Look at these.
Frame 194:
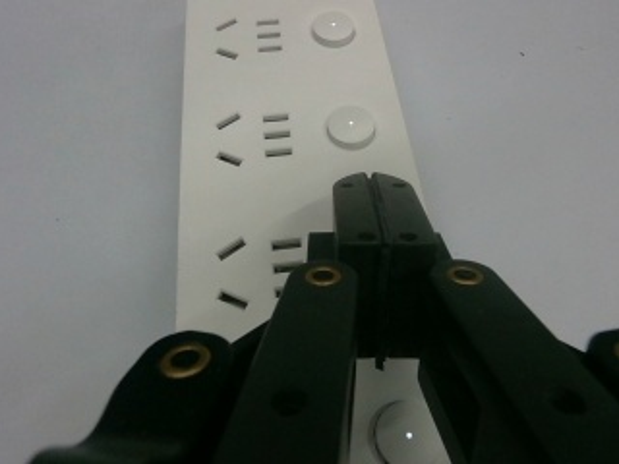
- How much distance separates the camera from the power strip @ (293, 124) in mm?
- The camera is 133 millimeters from the power strip @ (293, 124).
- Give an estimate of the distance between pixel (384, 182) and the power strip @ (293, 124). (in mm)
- 44 millimeters
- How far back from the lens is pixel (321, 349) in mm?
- The camera is 60 millimeters from pixel (321, 349).
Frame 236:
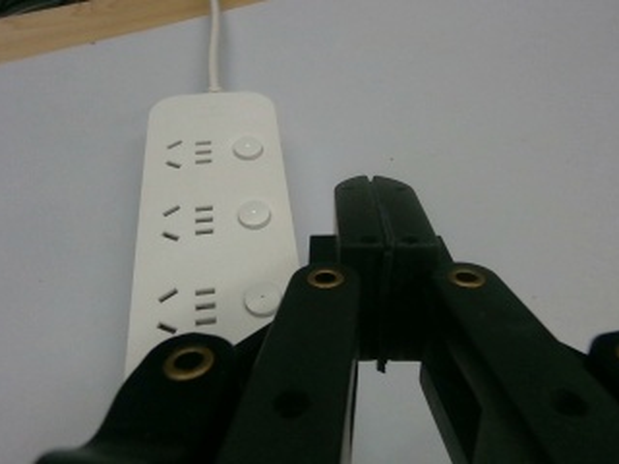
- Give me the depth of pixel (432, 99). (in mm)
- Looks like 301 millimeters.
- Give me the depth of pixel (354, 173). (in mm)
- The depth is 257 millimeters.
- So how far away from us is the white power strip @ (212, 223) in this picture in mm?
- It's 195 millimeters away.
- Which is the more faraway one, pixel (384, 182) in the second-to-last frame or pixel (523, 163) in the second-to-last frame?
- Pixel (523, 163) in the second-to-last frame is deeper.
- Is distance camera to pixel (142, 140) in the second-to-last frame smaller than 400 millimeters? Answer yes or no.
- Yes
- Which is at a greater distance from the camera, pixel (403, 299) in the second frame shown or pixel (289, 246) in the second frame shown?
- Pixel (289, 246) in the second frame shown is the more distant one.
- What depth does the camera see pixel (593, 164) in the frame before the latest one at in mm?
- Maybe 157 millimeters.
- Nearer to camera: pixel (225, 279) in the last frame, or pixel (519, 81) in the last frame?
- Pixel (225, 279) in the last frame, by the look of it.
